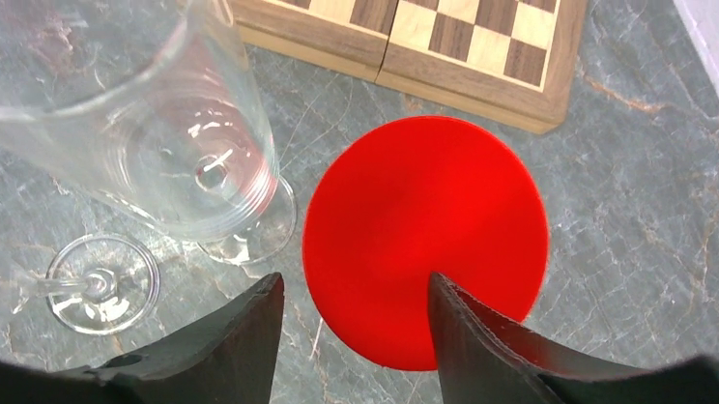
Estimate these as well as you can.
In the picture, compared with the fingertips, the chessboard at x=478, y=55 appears higher.
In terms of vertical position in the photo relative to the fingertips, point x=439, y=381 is further down.
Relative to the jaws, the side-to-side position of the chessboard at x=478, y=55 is 0.089 m to the right.
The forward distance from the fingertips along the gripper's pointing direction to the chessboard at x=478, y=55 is 0.211 m.
